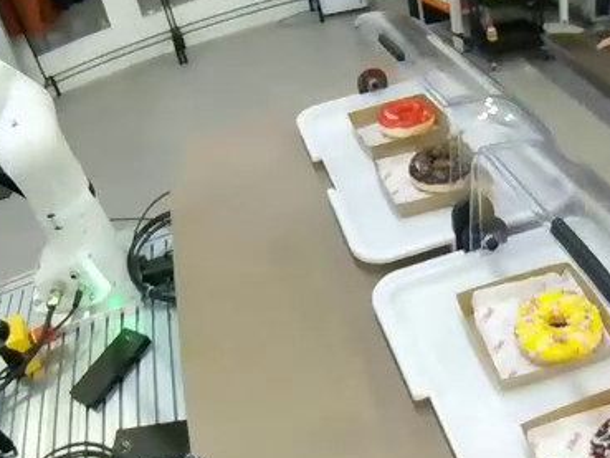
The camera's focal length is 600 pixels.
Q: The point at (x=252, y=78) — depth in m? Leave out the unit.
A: 3.47
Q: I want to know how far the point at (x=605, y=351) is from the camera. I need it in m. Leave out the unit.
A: 0.55
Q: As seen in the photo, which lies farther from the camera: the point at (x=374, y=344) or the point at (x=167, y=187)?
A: point at (x=167, y=187)
